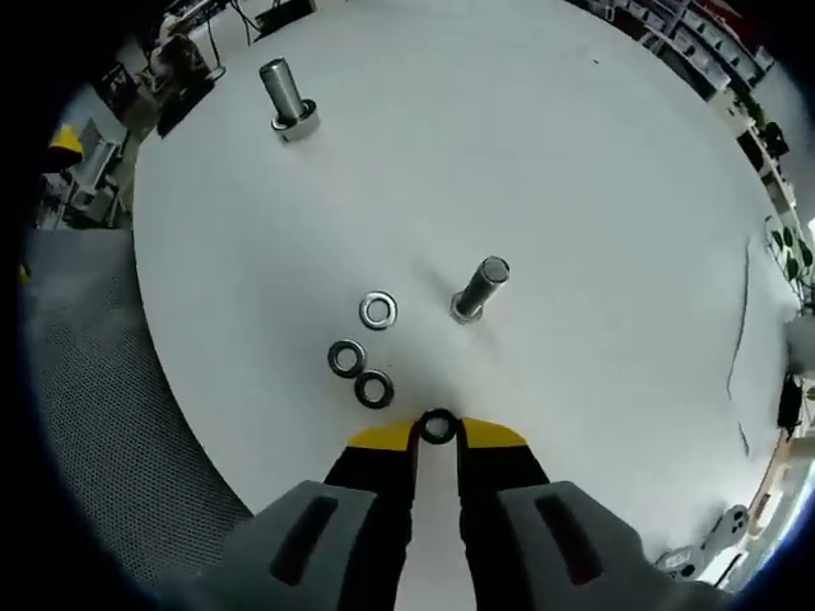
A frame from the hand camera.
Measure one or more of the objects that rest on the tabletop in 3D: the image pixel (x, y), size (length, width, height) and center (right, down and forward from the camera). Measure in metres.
silver metal bolt: [467, 306], [0.015, 0.011, 0.060], [0.026, -0.003, 0.103] m

